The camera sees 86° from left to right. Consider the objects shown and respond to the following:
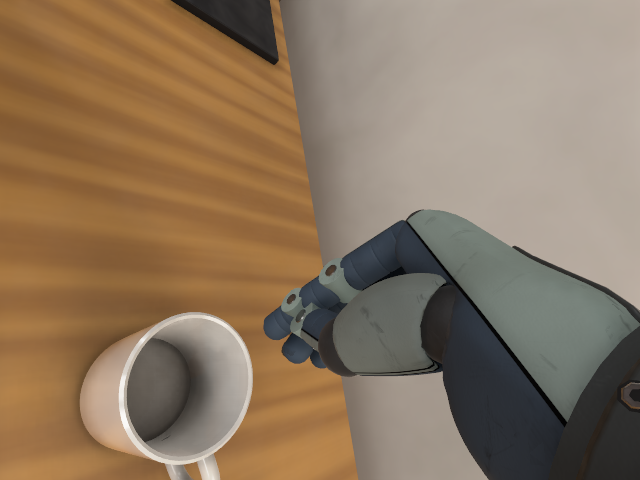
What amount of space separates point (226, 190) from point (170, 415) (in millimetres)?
240

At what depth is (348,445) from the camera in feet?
1.370

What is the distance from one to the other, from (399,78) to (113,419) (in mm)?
861

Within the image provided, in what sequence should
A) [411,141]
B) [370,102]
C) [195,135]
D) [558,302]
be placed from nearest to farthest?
1. [558,302]
2. [195,135]
3. [411,141]
4. [370,102]

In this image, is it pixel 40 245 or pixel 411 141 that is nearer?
pixel 40 245

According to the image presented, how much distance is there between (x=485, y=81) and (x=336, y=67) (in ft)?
1.469

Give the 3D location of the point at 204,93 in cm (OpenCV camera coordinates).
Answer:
(-14.6, -18.6, 43.2)

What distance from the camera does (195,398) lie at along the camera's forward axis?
28.6cm

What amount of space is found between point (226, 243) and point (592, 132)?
0.604 m

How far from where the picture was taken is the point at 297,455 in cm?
36.1

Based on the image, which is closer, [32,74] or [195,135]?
[32,74]

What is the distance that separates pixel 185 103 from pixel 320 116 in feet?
2.135

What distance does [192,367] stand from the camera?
299mm

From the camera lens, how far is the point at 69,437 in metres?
0.236

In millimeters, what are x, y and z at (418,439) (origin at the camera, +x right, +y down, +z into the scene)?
(200, 405, 692)

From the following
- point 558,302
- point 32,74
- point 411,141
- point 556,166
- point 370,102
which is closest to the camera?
point 558,302

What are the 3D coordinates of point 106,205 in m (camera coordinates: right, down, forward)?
(-0.190, -0.031, 0.302)

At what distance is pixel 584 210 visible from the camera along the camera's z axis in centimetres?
55.1

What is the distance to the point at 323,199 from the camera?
0.954 meters

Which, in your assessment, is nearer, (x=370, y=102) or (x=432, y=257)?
(x=432, y=257)

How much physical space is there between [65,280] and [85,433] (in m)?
0.112

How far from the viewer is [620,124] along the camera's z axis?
53.3 centimetres

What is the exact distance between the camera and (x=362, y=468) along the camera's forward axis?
77.1 cm
